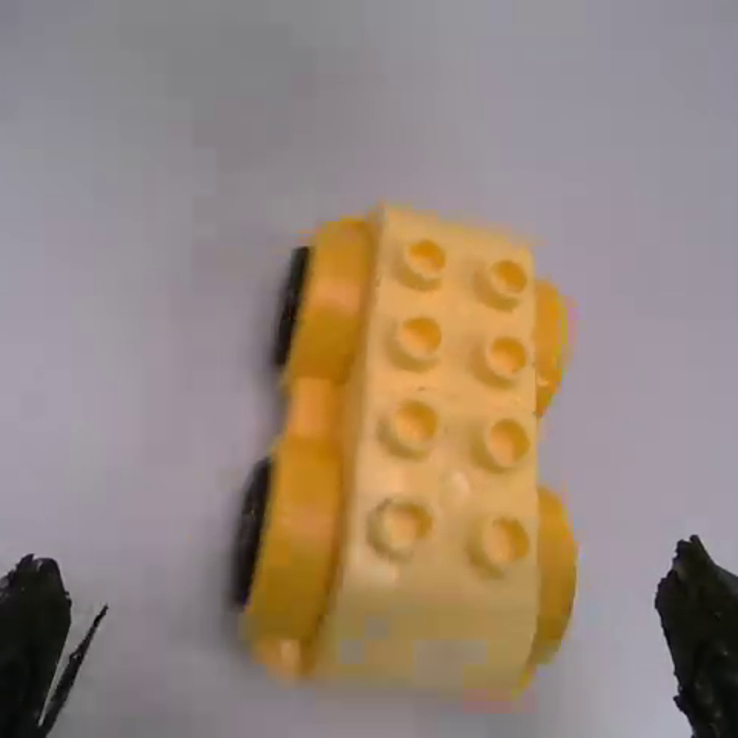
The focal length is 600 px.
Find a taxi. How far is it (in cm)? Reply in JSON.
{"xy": [440, 446], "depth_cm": 9.8}
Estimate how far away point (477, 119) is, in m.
0.187
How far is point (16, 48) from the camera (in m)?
0.155
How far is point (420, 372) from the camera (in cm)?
10.3
